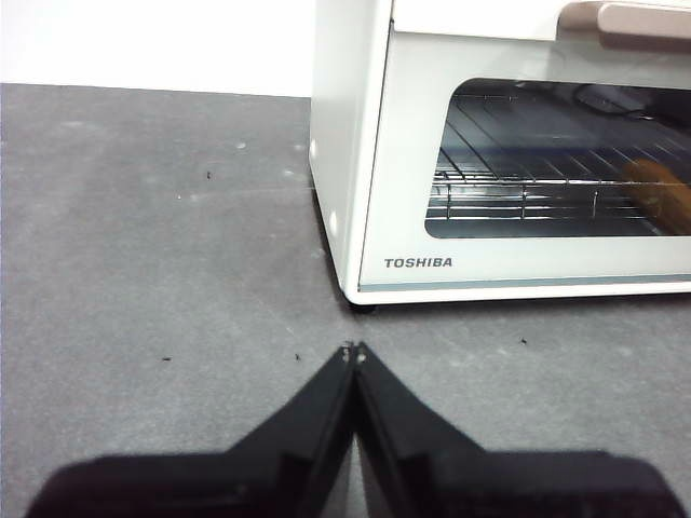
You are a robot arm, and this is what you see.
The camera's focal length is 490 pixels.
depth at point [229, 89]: 26.8 in
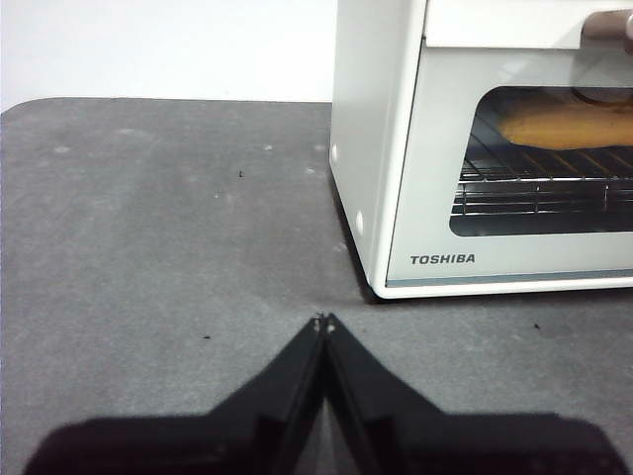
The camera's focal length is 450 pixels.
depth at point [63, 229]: 14.6 in
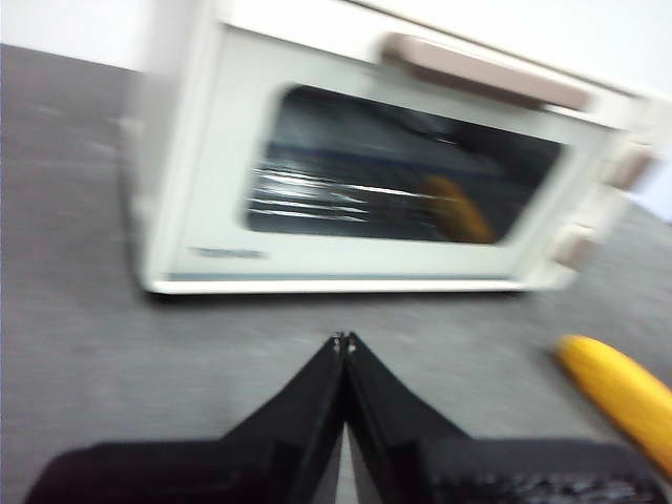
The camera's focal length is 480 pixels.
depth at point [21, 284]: 10.6 in
